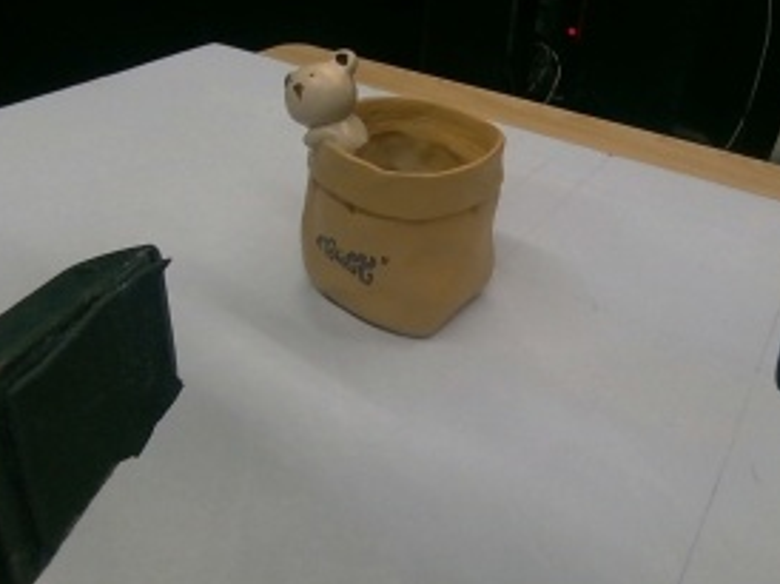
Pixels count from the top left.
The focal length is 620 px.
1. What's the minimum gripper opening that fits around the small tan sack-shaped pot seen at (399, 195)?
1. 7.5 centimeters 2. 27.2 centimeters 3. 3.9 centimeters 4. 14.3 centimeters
1.
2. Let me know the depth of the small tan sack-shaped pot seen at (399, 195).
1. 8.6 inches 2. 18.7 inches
1.
